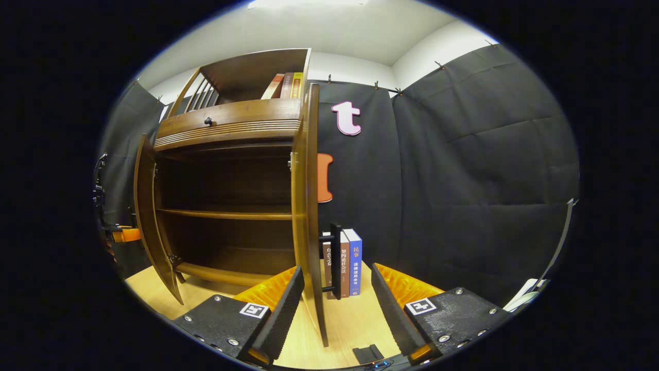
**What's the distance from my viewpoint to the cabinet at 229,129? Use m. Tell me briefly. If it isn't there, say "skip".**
It's 0.391 m away.

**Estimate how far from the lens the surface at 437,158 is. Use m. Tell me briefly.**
0.763 m or so.

